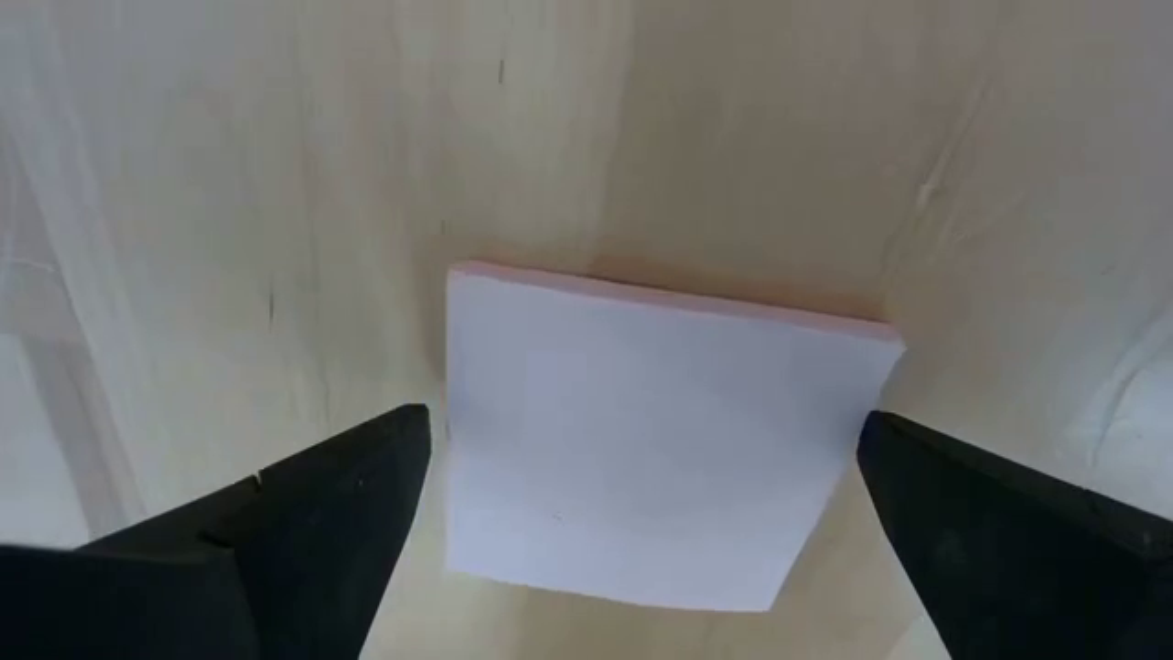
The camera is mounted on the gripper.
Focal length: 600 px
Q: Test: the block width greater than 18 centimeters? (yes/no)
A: no
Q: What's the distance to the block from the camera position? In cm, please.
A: 11.5 centimeters
